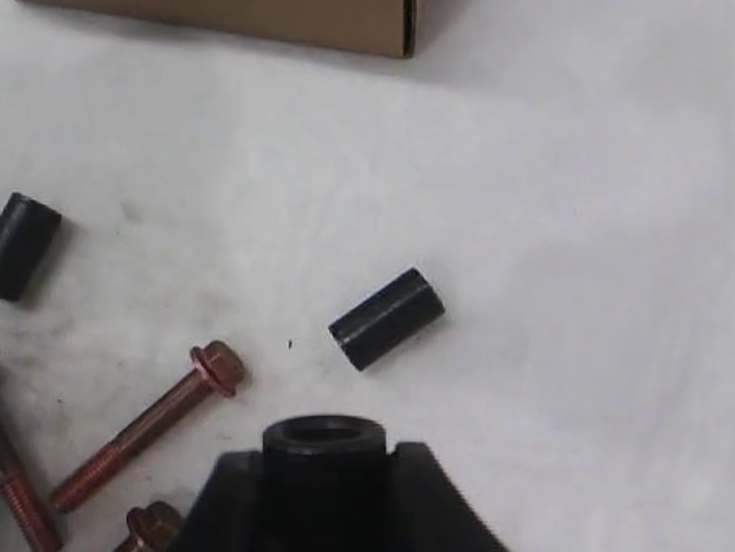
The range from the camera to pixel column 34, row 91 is 26.5 cm.
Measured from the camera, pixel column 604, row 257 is 24.8 cm away.
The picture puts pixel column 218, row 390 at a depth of 24.1 cm.
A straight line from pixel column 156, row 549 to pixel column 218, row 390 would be 5.0 cm long.
